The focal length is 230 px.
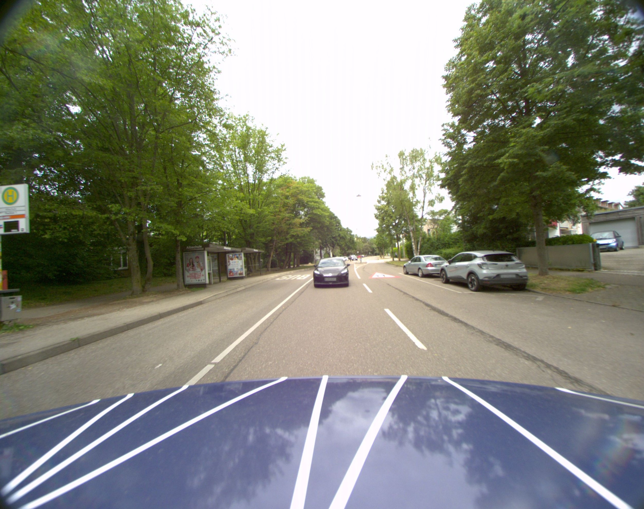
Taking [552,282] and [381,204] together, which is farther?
[381,204]

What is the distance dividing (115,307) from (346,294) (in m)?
9.20

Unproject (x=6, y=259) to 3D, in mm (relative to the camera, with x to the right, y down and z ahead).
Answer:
(-13554, 242, 10286)

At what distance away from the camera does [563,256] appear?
40.8ft

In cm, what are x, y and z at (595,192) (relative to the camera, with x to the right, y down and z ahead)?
(1488, -334, 1243)

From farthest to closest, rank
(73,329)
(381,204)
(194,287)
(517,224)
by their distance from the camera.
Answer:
(381,204), (517,224), (194,287), (73,329)

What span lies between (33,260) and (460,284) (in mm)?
19324

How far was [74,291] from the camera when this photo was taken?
1313 cm

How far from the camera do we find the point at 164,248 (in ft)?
67.8

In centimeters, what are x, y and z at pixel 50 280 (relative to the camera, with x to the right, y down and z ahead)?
(-1556, 151, 1364)

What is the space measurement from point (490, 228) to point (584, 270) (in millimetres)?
5419

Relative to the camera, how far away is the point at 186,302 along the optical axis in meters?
8.80

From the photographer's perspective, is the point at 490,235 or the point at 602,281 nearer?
the point at 602,281

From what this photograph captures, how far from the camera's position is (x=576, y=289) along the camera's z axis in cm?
788

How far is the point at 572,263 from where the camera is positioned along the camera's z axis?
1196 cm

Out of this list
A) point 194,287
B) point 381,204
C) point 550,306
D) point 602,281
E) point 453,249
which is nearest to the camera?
point 550,306

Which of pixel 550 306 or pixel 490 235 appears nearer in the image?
pixel 550 306

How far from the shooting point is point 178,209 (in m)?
11.1

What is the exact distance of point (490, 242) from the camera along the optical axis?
17361 millimetres

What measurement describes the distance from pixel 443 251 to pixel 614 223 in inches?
501

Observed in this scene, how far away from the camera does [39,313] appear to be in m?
8.99

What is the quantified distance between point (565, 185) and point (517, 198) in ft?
16.1

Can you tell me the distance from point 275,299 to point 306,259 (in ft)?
191
